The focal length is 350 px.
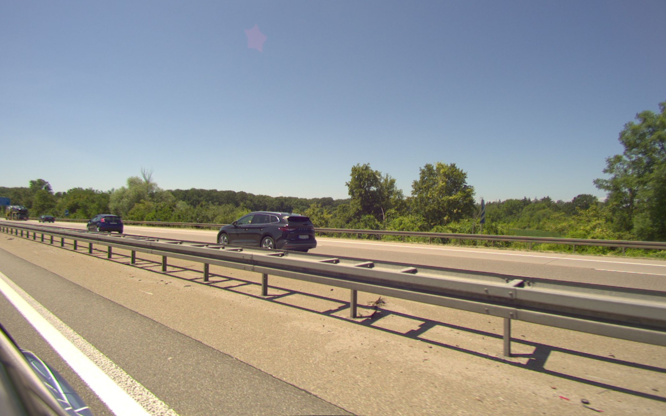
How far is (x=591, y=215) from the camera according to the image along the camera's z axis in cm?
2541

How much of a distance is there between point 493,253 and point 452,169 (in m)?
13.8

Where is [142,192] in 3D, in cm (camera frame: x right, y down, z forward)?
(-3724, -286, 6968)

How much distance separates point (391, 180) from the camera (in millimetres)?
34709

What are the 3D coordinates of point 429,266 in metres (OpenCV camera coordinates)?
(3.20, 1.83, 10.85)

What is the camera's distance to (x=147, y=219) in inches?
2179

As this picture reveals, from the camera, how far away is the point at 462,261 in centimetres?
1266

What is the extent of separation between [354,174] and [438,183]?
7860mm

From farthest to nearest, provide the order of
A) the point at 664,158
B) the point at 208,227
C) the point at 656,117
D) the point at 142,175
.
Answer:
the point at 142,175 → the point at 208,227 → the point at 664,158 → the point at 656,117

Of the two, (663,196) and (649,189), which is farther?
(649,189)

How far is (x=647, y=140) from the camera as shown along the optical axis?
20.7 meters

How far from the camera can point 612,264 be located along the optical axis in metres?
12.9

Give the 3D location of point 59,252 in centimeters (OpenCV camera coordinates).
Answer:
(-1039, 171, 1342)

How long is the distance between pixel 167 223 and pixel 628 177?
5458 centimetres

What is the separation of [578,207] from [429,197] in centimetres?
1076

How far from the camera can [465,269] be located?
10366mm

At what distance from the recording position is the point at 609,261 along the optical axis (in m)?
14.0

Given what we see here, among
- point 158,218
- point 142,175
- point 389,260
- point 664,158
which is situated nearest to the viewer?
point 389,260

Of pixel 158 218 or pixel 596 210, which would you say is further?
pixel 158 218

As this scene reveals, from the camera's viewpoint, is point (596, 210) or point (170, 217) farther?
point (170, 217)

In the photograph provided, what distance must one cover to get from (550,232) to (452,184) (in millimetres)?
7905

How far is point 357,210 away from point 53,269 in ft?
83.3

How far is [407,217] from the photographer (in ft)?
96.3
